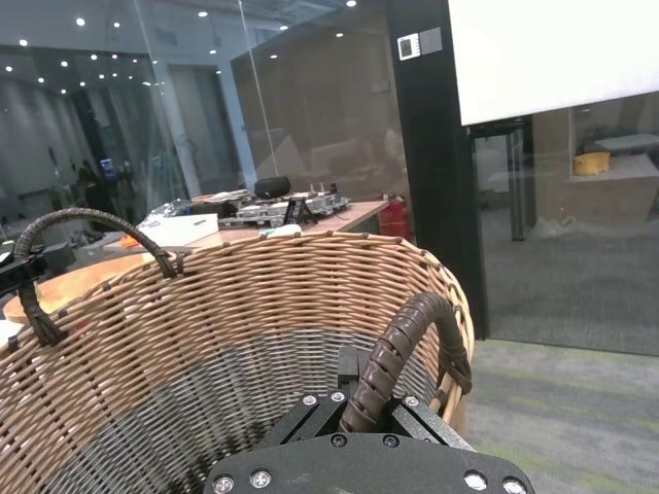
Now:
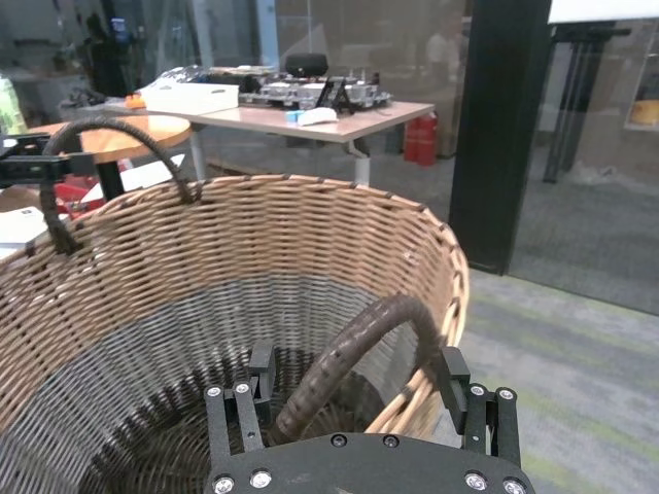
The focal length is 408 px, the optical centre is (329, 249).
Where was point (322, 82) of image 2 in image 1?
[287, 201]
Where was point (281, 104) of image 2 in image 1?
[255, 223]
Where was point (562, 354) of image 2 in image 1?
[549, 408]
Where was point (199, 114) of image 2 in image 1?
[185, 245]
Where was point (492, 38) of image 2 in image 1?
[422, 142]
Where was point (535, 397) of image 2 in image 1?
[529, 456]
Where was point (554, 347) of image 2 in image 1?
[540, 402]
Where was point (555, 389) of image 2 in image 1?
[546, 445]
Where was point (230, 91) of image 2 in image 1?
[210, 219]
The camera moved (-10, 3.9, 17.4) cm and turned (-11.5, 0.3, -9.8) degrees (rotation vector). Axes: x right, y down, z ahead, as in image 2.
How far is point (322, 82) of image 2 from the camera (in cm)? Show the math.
Match in image 1: (287, 201)
Lens distortion: small
With the camera's turn undone = (287, 201) rotated by (11.5, -0.3, 9.8) degrees = (299, 108)
Disparity in y = 108 − 82 = 26 px
Pixels from centre = 108 − 249 = -141 px
Depth = (focal length × move down − pixels from centre × move ahead) / disparity = (408 × 3.9 − (-141) × 17.4) / 26 = (1591.2 − (-2453.4)) / 26 = 4044.6 / 26 = 155.6 cm
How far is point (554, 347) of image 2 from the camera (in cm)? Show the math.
Match in image 1: (540, 402)
Lens distortion: small
With the camera's turn undone = (540, 402) rotated by (11.5, -0.3, 9.8) degrees = (504, 345)
Disparity in x = 504 − 554 = -50 px
Pixels from centre = 504 − 329 = 175 px
Depth = (focal length × move right − pixels from centre × move ahead) / disparity = (408 × (-10) − 175 × 17.4) / (-50) = (-4080 − 3045) / (-50) = -7125 / (-50) = 142.5 cm
